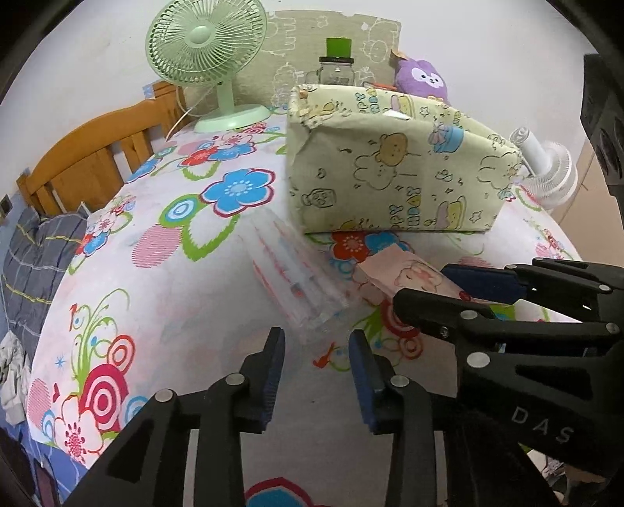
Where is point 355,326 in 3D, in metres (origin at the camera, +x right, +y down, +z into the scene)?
(0.025, 0.033, 0.143)

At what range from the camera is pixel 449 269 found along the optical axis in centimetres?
13.1

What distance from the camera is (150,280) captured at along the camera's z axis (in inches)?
6.39

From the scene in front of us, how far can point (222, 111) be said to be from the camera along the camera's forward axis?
40.1cm

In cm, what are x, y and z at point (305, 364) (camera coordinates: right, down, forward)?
(-0.5, 5.2, 12.8)

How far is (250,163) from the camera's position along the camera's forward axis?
0.279 m

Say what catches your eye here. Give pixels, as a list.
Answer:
- clear plastic packet (300, 281)

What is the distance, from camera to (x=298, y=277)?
0.162m

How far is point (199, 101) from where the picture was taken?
0.450m

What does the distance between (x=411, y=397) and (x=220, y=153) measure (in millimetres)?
368

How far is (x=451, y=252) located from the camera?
0.603 ft

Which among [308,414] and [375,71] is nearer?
[308,414]

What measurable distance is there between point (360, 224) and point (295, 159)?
0.240 ft

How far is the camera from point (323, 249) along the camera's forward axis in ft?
0.597

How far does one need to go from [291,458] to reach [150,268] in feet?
0.583

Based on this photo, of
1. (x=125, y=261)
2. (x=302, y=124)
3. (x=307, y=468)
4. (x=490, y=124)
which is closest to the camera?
(x=307, y=468)

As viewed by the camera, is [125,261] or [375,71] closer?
[125,261]

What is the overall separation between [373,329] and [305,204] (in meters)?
0.095
